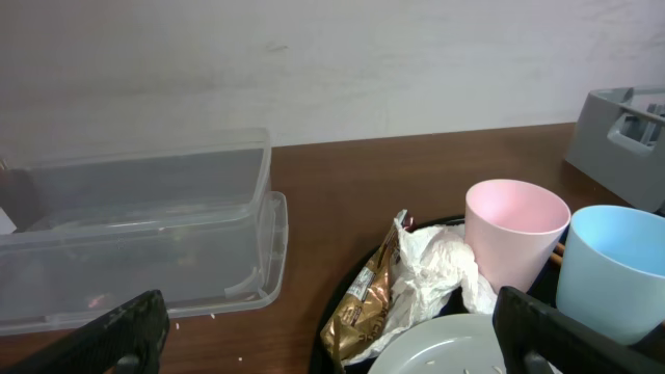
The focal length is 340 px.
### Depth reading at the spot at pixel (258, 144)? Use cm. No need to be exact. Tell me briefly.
43 centimeters, roughly.

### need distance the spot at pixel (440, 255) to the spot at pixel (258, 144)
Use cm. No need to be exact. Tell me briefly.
Around 27 centimeters.

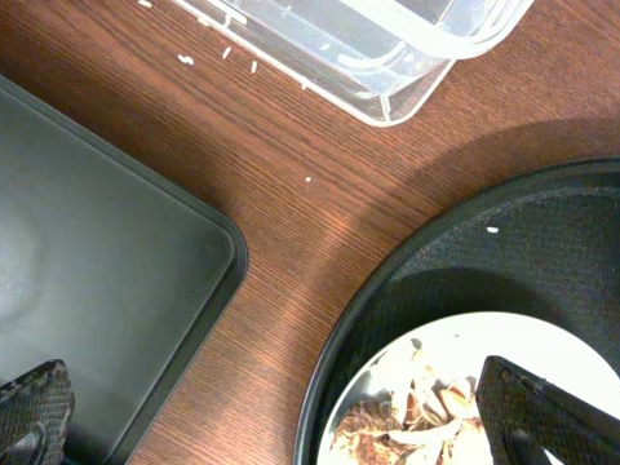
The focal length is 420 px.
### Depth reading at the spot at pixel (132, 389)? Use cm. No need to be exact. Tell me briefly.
24 centimeters, roughly.

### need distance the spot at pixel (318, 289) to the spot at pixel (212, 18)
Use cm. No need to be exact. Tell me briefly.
Around 17 centimeters.

